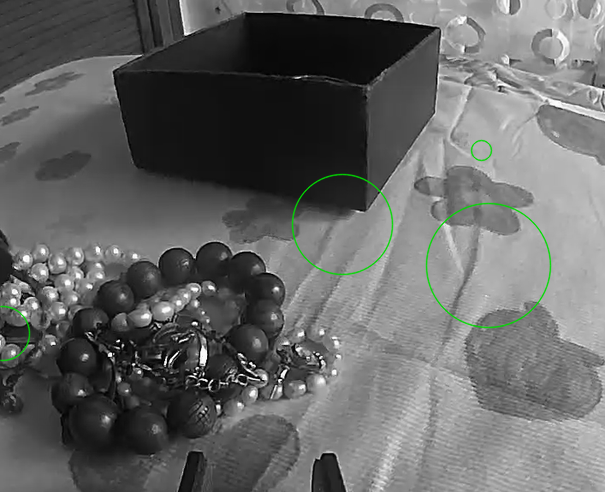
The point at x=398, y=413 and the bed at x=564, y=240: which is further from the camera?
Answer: The bed at x=564, y=240
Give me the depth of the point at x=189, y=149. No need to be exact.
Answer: Approx. 24 centimeters
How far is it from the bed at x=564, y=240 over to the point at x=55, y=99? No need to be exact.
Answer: Approx. 38 centimeters
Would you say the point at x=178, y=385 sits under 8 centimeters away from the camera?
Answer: No
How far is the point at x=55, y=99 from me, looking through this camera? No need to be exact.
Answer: Approx. 39 centimeters
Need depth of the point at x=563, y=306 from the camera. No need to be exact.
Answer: Approx. 18 centimeters
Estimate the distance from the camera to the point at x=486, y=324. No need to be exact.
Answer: Approx. 17 centimeters
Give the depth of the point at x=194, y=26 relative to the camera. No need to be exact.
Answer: Approx. 226 centimeters
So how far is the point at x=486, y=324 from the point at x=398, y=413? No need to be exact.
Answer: Approx. 5 centimeters
